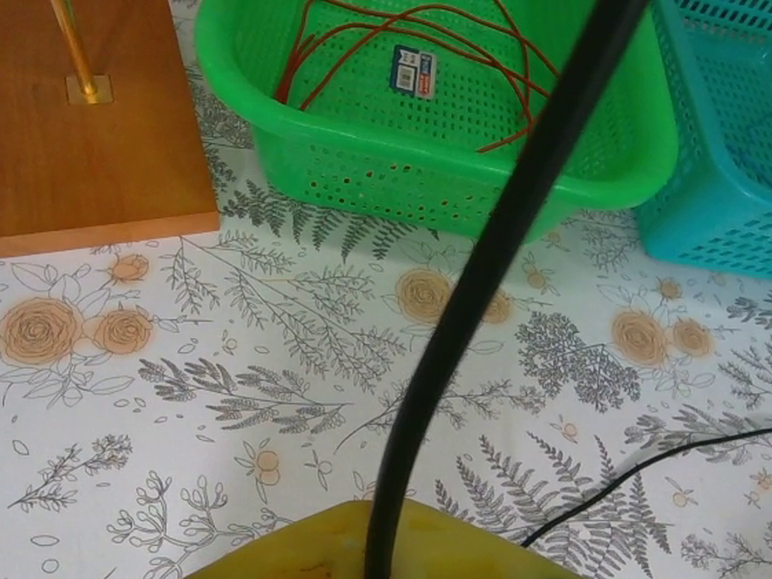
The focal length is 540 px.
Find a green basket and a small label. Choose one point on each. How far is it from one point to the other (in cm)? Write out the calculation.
Green basket: pixel (372, 150), depth ≈ 25.2 cm
Small label: pixel (414, 68), depth ≈ 42.0 cm
Gap in the image plane ≈ 12.7 cm
Depth gap = 42.0 − 25.2 = 16.8 cm
Distance = √(gap in the image plane² + depth gap²) = √(12.7² + 16.8²) = 21.1 cm
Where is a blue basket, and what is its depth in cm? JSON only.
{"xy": [730, 209], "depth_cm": 30.0}
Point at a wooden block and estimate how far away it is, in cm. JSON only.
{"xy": [109, 172], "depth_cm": 30.7}
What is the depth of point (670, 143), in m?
0.293
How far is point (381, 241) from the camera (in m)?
0.347
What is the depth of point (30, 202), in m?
0.288
